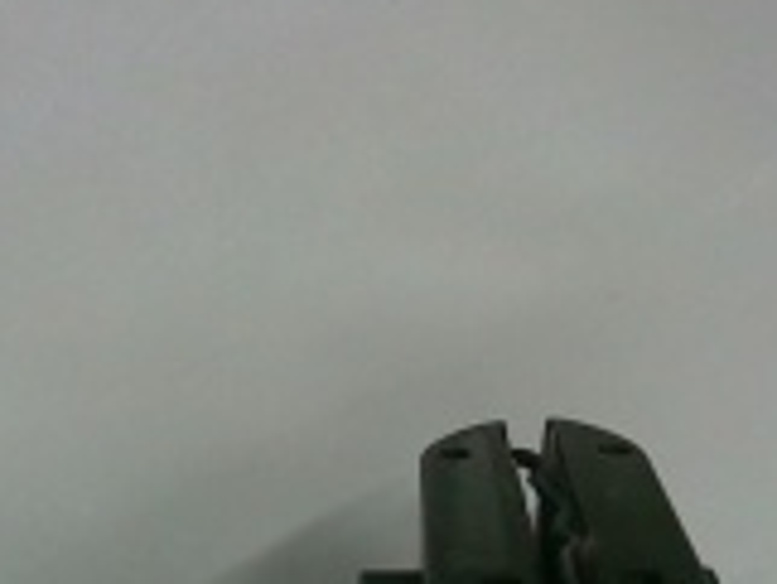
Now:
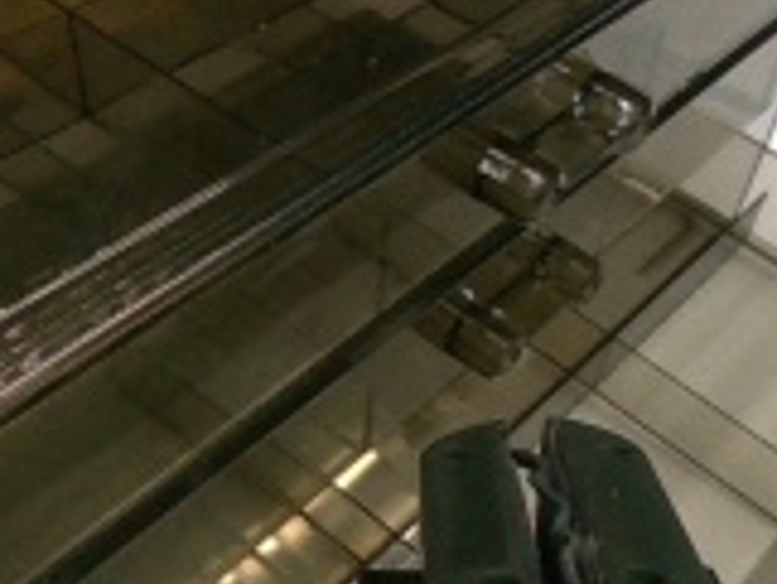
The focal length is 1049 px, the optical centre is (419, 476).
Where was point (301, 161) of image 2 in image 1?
out of view
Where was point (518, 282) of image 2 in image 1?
out of view
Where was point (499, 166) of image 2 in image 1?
out of view
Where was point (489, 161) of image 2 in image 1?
out of view
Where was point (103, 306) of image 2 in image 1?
out of view
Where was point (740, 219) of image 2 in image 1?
out of view
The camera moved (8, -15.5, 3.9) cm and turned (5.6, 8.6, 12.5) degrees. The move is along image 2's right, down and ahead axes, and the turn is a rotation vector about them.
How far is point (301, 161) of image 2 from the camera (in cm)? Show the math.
Match in image 1: out of view, so can't triangulate
Depth by eye ~ 12.6 cm
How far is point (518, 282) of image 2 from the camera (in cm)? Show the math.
Match in image 1: out of view, so can't triangulate
Depth by eye ~ 18.5 cm
